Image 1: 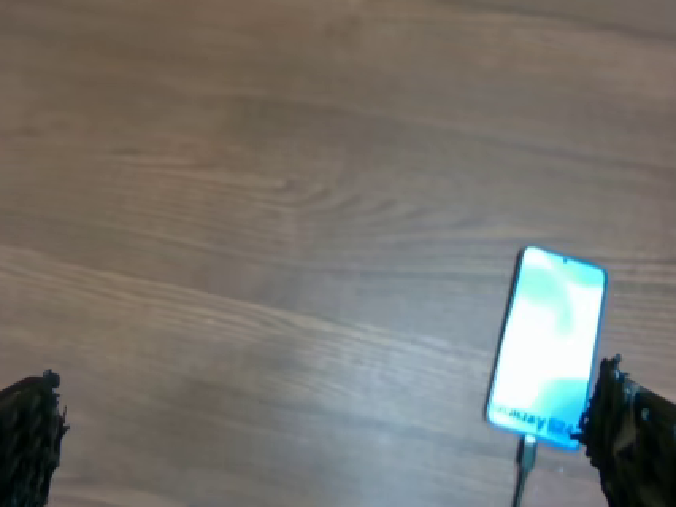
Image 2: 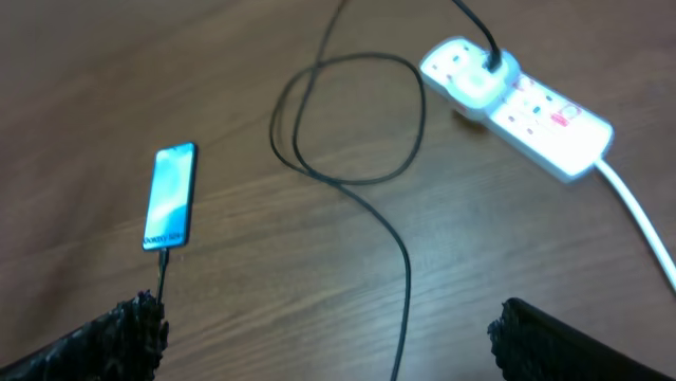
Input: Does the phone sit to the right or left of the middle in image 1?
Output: right
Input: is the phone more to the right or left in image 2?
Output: left
